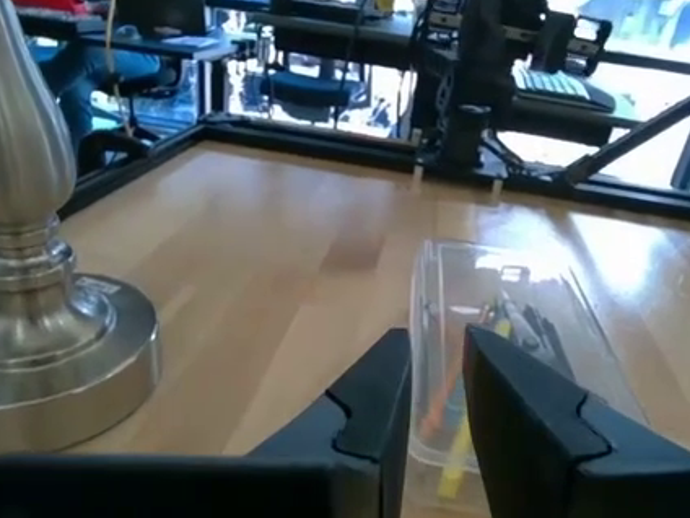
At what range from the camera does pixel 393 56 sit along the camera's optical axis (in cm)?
102.2

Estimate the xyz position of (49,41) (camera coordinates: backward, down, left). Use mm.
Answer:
(-2162, -873, 1185)

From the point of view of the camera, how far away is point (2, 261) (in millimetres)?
260

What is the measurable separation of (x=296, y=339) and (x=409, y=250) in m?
0.184

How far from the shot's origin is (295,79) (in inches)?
104.22

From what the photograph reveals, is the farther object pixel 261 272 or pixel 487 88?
pixel 487 88

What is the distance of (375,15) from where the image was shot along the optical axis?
3.721 feet

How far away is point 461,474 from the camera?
25.3 cm

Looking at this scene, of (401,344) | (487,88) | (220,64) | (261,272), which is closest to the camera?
(401,344)

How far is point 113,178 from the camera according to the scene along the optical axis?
56.2 cm

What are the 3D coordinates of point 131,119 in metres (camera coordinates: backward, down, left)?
(-2.886, -0.749, 1.149)

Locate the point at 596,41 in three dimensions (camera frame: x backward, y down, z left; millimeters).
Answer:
(-505, -215, -248)

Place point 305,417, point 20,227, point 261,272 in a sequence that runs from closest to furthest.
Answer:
1. point 305,417
2. point 20,227
3. point 261,272

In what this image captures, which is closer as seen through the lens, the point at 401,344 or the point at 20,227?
the point at 401,344

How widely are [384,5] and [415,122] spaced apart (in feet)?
2.031

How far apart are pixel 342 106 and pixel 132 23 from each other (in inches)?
40.12

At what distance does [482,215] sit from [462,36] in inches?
7.73

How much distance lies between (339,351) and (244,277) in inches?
4.58

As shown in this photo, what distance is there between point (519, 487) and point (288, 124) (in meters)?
0.769

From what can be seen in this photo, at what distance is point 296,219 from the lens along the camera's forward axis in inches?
21.20

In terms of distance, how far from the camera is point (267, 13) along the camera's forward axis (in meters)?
1.084

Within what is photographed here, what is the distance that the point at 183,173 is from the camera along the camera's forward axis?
625mm
